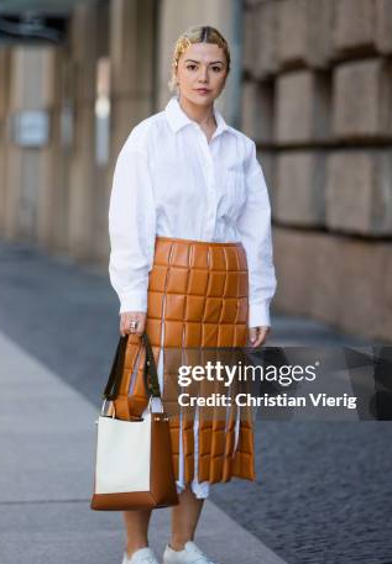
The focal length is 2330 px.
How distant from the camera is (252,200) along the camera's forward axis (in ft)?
24.5

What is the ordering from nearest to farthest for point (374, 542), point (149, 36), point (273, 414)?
point (273, 414) → point (374, 542) → point (149, 36)

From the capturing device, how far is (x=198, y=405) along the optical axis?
715 cm

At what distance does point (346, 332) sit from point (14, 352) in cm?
298

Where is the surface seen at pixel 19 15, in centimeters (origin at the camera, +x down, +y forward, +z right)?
(-414, 3605, -274)

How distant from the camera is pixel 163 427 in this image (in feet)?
22.8

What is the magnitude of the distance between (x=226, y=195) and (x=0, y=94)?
40.9 metres

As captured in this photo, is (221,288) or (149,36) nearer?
(221,288)

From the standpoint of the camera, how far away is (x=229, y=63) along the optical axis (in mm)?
7305

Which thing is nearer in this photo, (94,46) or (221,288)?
(221,288)

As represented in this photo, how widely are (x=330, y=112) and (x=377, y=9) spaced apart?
2695mm

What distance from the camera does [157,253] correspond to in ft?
23.5

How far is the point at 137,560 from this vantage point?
726 cm

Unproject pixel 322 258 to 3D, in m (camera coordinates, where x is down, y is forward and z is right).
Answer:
(-0.19, 18.99, 1.03)

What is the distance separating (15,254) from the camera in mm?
35310

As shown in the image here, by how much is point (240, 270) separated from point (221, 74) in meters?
0.62

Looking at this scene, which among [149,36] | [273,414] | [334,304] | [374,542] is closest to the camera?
[273,414]

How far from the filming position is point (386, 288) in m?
16.8

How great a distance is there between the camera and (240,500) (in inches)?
372

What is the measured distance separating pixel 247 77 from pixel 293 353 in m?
15.4

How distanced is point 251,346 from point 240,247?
0.32 meters

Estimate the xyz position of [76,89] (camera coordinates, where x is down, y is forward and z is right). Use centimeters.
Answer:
(-285, 3435, -177)
